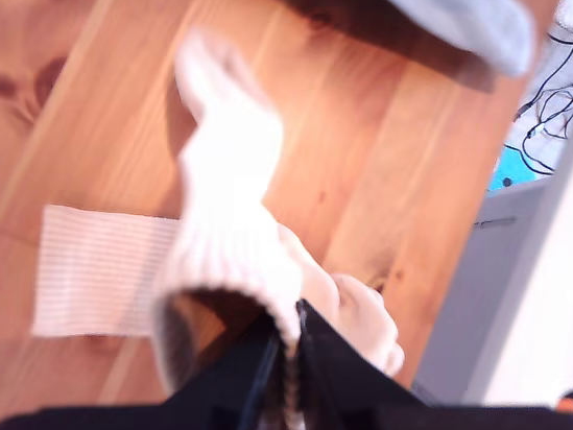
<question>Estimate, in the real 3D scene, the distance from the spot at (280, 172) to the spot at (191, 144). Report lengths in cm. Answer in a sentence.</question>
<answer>Going straight from the spot at (280, 172) to the spot at (191, 144) covers 6 centimeters.</answer>
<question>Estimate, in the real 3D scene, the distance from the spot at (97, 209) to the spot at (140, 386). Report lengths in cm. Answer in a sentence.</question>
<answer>Going straight from the spot at (97, 209) to the spot at (140, 386) covers 11 centimeters.</answer>
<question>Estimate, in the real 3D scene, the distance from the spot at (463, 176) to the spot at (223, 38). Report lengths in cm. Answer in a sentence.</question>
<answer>Going straight from the spot at (463, 176) to the spot at (223, 38) covers 18 centimeters.</answer>
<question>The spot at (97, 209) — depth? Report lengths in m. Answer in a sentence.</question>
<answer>The distance from the camera to the spot at (97, 209) is 0.27 meters.</answer>
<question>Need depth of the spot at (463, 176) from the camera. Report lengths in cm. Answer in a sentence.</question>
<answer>The depth of the spot at (463, 176) is 32 centimeters.</answer>
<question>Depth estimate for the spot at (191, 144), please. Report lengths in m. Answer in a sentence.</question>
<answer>In this image, the depth of the spot at (191, 144) is roughly 0.26 meters.</answer>
